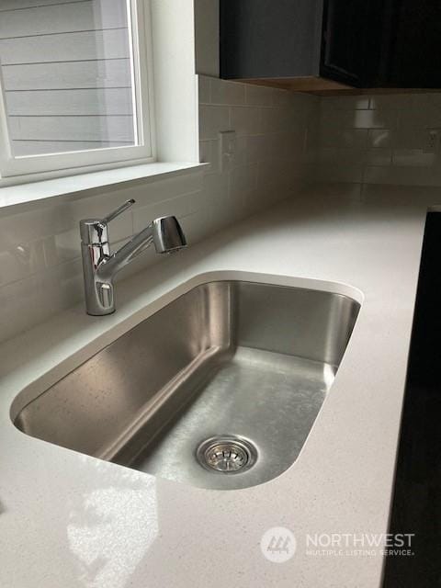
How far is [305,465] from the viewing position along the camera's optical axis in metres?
0.53

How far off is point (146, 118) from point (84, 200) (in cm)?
54

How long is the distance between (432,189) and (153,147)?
1557 millimetres

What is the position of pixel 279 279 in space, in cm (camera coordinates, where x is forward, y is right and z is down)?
(116, 14, -3)

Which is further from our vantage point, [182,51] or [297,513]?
[182,51]

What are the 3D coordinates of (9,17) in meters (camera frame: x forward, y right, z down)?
(1.03, -0.43, -0.57)

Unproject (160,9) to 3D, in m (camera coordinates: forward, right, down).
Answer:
(1.31, -0.16, -0.75)

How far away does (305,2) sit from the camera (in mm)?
1318

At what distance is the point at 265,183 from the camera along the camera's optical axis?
6.40 ft

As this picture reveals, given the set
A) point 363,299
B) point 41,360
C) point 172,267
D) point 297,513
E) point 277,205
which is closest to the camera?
point 297,513

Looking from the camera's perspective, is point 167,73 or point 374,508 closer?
point 374,508

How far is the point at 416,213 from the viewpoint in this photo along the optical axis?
1.86 metres

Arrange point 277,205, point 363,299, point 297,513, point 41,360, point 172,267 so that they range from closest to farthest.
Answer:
point 297,513 → point 41,360 → point 363,299 → point 172,267 → point 277,205

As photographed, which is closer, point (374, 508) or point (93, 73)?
point (374, 508)

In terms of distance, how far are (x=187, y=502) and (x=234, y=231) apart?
46.0 inches

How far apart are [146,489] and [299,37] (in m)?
1.25

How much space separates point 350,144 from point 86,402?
216cm

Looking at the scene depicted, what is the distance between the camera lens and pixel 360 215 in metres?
1.84

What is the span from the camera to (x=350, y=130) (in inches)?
99.9

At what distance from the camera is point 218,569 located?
0.41 meters

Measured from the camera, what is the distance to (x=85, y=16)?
49.0 inches

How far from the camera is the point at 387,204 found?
2.04 metres

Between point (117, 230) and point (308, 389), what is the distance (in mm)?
534
